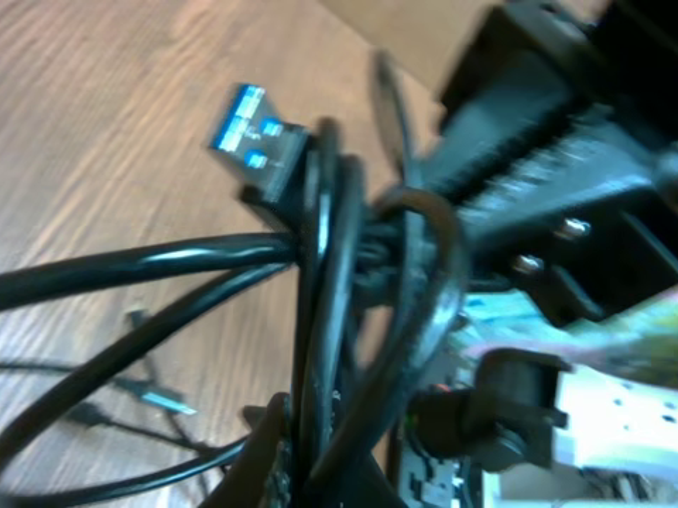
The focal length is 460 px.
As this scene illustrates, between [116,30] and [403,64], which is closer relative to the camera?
[116,30]

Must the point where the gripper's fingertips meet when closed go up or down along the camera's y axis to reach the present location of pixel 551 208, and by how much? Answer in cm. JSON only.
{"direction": "up", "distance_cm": 4.5}

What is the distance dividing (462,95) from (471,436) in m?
0.29

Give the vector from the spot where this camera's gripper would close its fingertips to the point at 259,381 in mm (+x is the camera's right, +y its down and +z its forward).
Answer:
(-65, 79, 309)

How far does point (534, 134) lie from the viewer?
12.8cm

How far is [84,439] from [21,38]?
0.35 meters

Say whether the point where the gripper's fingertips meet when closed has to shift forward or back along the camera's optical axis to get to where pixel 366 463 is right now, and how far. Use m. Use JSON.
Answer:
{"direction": "back", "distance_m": 0.030}

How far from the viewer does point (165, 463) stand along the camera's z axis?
13.15 inches

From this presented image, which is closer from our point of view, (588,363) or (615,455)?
(615,455)

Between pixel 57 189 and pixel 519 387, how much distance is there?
400 mm

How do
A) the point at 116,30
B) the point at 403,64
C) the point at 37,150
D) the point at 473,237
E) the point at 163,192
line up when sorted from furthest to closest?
the point at 403,64
the point at 116,30
the point at 163,192
the point at 37,150
the point at 473,237

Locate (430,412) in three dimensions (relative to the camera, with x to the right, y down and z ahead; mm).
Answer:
(83, 145, 424)

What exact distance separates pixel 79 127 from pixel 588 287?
407mm

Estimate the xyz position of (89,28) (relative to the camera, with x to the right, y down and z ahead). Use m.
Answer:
(-0.244, -0.221, 0.433)

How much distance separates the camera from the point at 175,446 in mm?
343

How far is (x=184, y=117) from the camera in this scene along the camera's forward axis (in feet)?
1.51

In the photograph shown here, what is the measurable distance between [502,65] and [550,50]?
0.052ft

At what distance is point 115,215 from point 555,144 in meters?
0.35

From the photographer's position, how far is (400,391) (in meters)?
0.07

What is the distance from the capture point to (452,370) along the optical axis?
0.52 m

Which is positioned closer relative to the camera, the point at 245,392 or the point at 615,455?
the point at 615,455

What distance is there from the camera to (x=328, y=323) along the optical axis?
0.286 feet

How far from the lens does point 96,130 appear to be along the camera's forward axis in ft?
1.31

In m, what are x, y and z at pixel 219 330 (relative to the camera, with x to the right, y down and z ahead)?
(-0.105, 0.068, 0.399)

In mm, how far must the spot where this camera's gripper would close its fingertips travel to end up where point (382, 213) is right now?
51

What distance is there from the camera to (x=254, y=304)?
429 mm

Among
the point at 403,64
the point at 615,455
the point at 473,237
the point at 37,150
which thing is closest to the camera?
the point at 473,237
